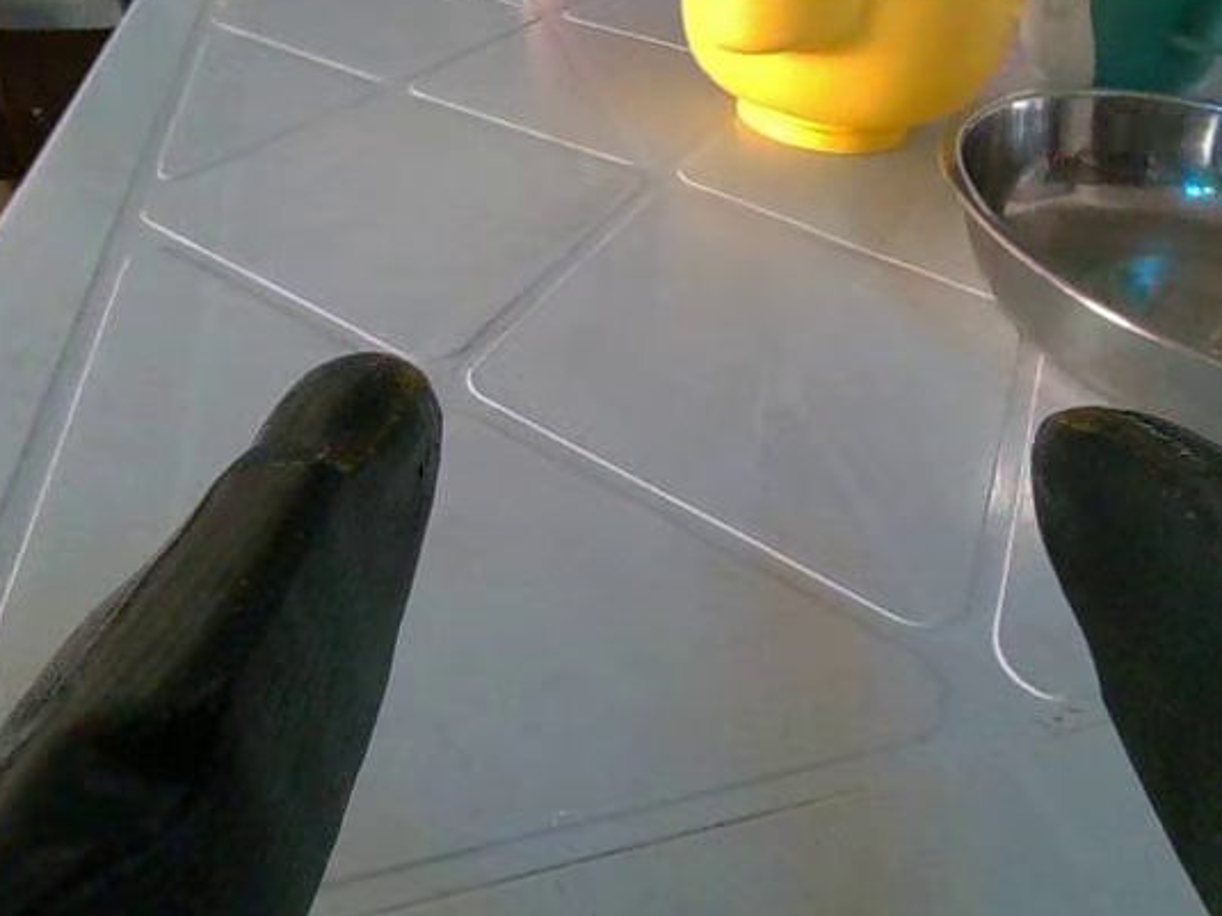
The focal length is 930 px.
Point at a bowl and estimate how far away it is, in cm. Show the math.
Pixel: (853, 19)
Edge pixels: (681, 22), (1010, 41)
Apparent span = sqrt((1010 - 681)**2 + (41 - 22)**2) = 330 px
Real span ~ 9.5 cm
Distance from the camera = focal length * real span / apparent span = 930 * 9.5 / 330 = 26.8 cm
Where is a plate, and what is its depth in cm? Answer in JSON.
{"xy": [1193, 259], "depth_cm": 25.1}
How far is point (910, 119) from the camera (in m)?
0.28
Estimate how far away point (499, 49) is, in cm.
34.8
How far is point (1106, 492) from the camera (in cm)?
8.7
